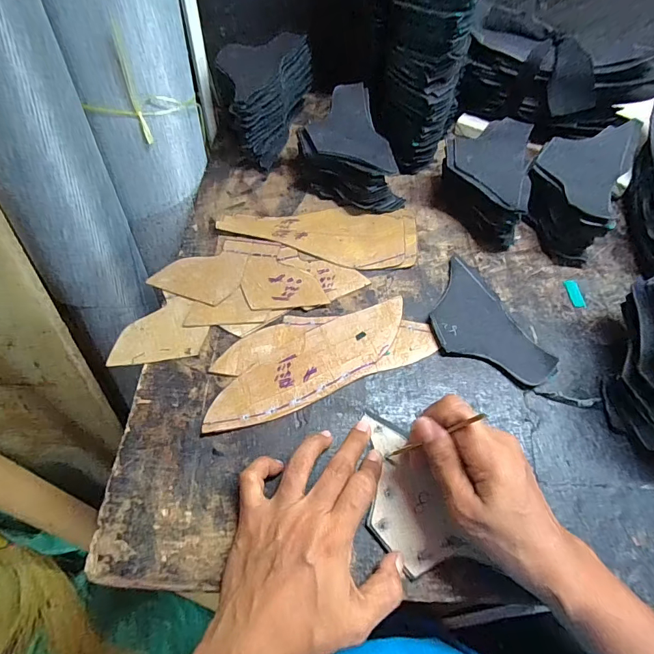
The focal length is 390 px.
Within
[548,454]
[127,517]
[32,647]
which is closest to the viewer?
[127,517]

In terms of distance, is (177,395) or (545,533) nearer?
(545,533)

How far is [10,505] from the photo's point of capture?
43.6 centimetres

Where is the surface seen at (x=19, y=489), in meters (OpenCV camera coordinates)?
(-0.350, 0.185, 0.445)

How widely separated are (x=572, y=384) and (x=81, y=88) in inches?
21.57

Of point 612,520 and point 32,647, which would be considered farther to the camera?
point 32,647

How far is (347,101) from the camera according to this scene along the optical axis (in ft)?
1.504

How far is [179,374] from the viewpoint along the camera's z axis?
13.68 inches

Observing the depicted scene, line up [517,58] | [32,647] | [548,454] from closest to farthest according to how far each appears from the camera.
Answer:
[548,454]
[517,58]
[32,647]

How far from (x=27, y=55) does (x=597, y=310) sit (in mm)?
569

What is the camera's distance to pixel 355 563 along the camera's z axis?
277 millimetres

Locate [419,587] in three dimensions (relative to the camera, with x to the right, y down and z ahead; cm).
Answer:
(6.4, 18.1, 27.2)

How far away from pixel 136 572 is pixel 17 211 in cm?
36.1

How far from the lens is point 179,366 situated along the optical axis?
1.152 feet

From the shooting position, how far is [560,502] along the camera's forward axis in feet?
0.997

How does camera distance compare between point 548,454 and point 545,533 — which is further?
point 548,454

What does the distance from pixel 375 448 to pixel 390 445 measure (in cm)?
1.3

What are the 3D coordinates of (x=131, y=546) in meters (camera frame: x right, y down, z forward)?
(-0.139, 0.157, 0.279)

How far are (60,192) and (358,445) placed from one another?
0.375m

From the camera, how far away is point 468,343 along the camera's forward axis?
369 mm

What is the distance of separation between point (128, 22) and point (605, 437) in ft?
1.814

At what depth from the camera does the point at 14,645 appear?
1.781 ft

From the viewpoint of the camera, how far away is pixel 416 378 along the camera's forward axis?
1.163ft
